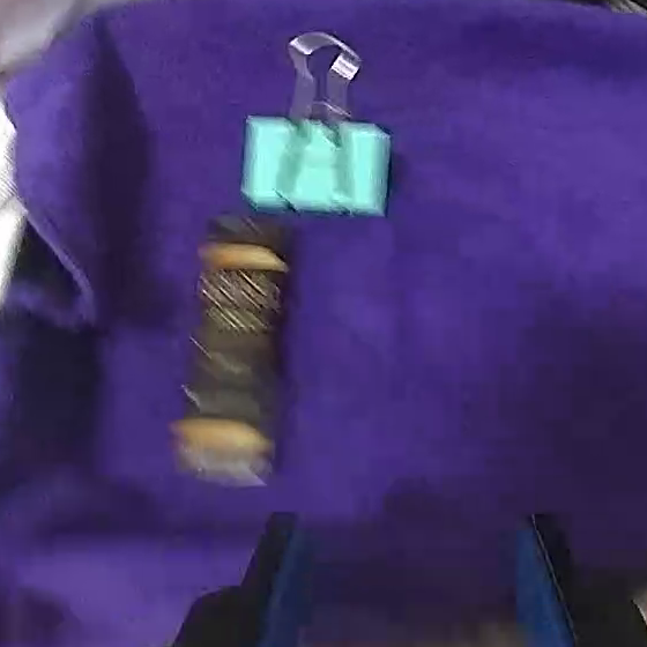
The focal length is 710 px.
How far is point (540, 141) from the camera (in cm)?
25.3
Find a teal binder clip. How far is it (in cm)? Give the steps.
Position in the image: (305, 163)
Edge pixels: (250, 118), (376, 126)
Size in the image = √((376 − 250)² + (126 − 118)²) = 126 px
True size ≈ 4.0 cm
Depth = focal length × true size / size in the image = 710 × 4.0 / 126 = 22.5 cm
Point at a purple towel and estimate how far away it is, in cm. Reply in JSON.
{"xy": [569, 325], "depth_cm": 20.9}
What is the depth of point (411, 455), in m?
0.181
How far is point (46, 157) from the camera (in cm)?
18.1
